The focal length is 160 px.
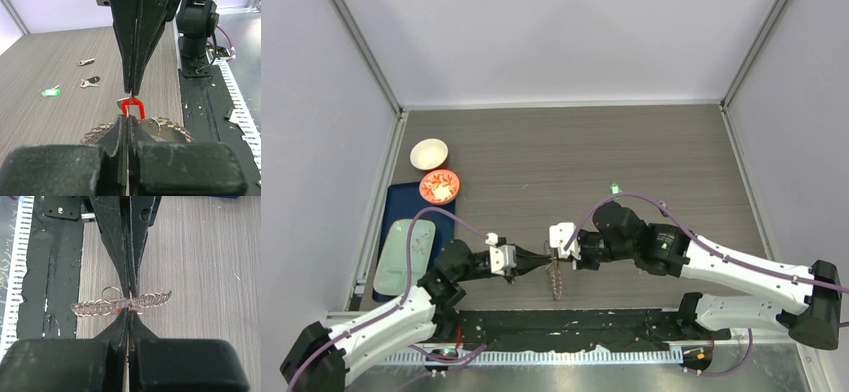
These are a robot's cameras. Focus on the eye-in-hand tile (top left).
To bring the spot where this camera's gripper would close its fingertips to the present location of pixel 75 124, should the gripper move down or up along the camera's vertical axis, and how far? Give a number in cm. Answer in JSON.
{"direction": "down", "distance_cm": 3.8}

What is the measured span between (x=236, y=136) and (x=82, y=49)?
536 mm

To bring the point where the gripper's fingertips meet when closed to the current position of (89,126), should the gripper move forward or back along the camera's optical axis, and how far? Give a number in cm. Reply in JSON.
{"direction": "forward", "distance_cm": 20.1}

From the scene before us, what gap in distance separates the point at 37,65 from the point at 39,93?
0.158 metres

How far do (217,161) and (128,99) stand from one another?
12.2cm

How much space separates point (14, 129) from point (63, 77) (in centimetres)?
18.9

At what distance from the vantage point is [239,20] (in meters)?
0.547

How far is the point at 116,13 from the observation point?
11.0cm

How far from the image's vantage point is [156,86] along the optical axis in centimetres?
40.1

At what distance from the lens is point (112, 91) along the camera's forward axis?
1.356 feet

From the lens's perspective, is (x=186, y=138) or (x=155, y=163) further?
(x=186, y=138)

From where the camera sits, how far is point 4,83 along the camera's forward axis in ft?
1.684

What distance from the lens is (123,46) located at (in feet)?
0.400

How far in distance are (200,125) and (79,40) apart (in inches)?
21.58

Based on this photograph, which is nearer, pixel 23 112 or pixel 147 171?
pixel 147 171

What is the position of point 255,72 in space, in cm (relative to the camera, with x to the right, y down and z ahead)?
(29.9, -6.3, 38.1)

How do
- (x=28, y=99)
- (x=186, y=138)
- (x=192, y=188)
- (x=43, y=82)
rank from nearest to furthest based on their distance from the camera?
(x=192, y=188), (x=186, y=138), (x=28, y=99), (x=43, y=82)

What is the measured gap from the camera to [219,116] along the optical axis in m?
0.316

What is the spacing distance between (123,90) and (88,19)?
0.470 metres

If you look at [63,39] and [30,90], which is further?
[63,39]

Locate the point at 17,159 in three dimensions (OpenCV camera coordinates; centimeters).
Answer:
(-2.3, 1.2, 3.2)

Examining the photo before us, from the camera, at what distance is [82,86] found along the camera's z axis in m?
0.439

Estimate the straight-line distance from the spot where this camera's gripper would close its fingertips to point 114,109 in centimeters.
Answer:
22.6

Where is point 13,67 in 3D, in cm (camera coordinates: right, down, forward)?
(-42.2, -11.4, 57.2)

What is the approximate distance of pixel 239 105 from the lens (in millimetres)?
328

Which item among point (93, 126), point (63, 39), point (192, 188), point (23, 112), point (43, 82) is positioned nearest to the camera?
point (192, 188)

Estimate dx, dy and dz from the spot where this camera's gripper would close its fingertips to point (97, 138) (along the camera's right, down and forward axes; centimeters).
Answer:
(-3.2, 2.4, 2.1)
